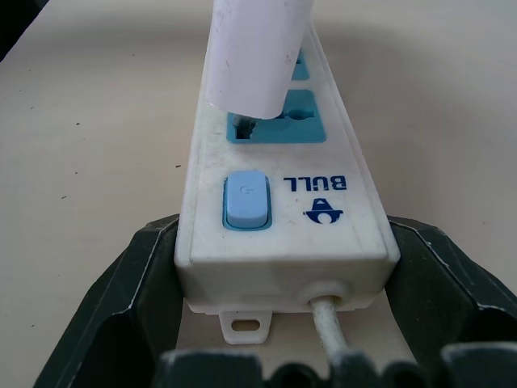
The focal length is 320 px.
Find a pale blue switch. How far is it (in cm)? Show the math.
Position in the image: (246, 186)
Opposite edges: (225, 199), (267, 199)
Size in the image = 267 - 225 = 42 px
True size ~ 1.1 cm
Distance = focal length * true size / size in the image = 320 * 1.1 / 42 = 8.4 cm
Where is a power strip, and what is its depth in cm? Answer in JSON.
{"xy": [327, 244], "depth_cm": 7.6}
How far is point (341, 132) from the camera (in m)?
0.103
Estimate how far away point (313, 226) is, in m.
0.079
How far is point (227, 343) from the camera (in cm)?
9.9
